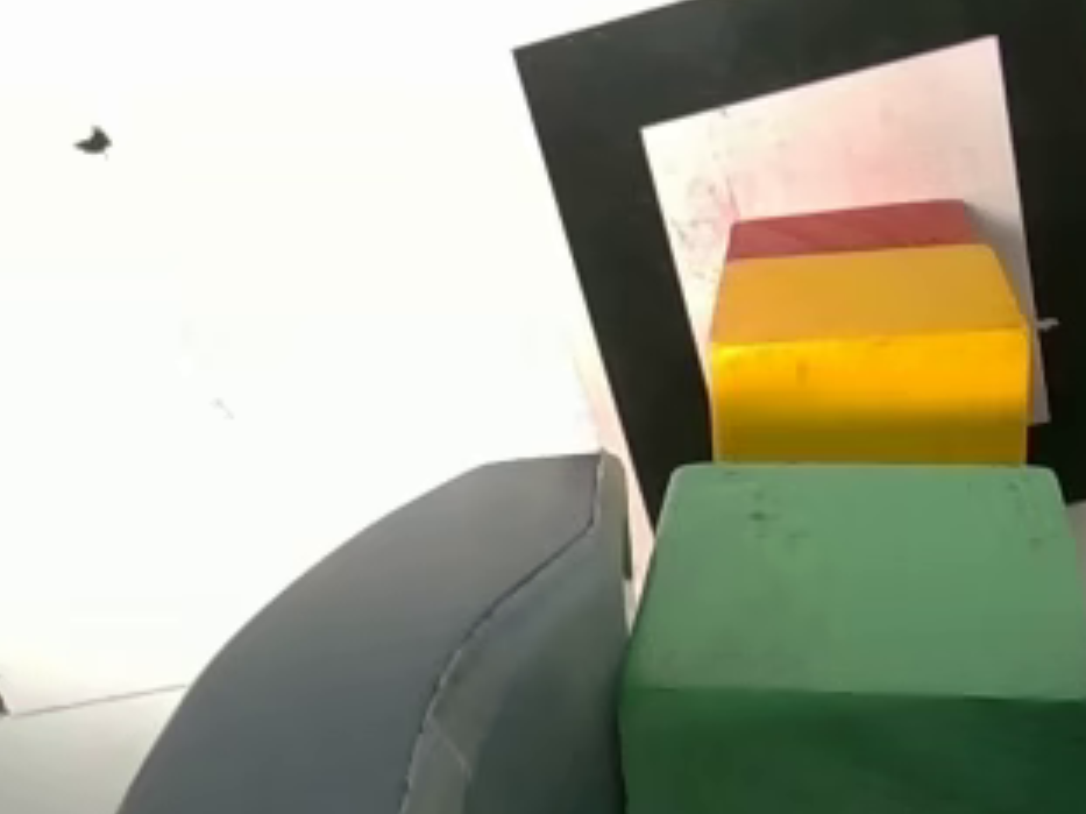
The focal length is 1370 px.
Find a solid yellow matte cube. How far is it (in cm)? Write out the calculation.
Location: (857, 358)
Opposite edges: (710, 354), (1031, 354)
Apparent size = 1031 − 710 = 321 px
Physical size ≈ 4.0 cm
Depth = focal length × physical size ÷ apparent size = 1370 × 4.0 ÷ 321 = 17.1 cm
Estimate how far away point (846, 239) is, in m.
0.23
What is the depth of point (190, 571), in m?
0.29
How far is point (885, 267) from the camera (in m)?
0.20
